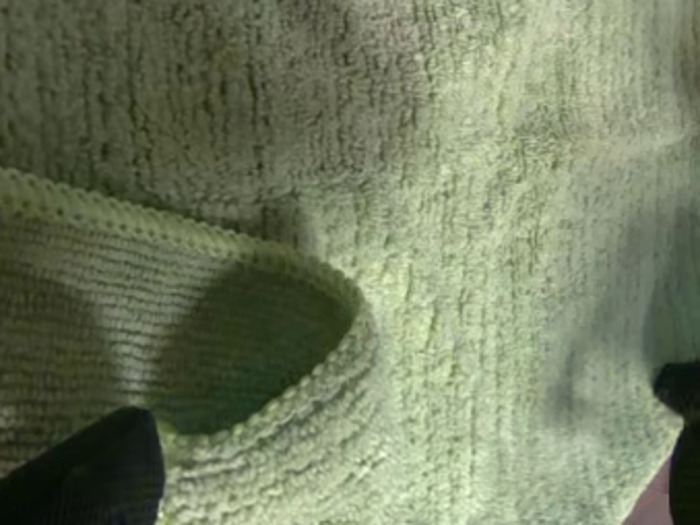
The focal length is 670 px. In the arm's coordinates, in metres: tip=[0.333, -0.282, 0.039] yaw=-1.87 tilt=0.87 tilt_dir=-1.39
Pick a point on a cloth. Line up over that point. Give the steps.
Cloth: at (122, 48)
Where the gripper would land: (263, 381)
Offset right in the image ≈ -0.018 m
Offset up in the image ≈ 0.057 m
Image right, in the arm's axes = (cos(yaw), sin(yaw)) = (cos(-1.87), sin(-1.87)) = (-0.295, -0.956)
Image up, in the arm's axes = (-sin(yaw), cos(yaw)) = (0.956, -0.295)
Move = offset right × image right + offset up × image up = -0.018 × (-0.295, -0.956) + 0.057 × (0.956, -0.295) = (0.060, 0.000) m
Target = tip + move = (0.333, -0.282) + (0.060, 0.000) = (0.393, -0.282) m
Length of the move = √(0.060² + 0.000²) = 0.060 m
Lined up before the move (within 0.02 m)? 0.060 ≥ 0.02, so no
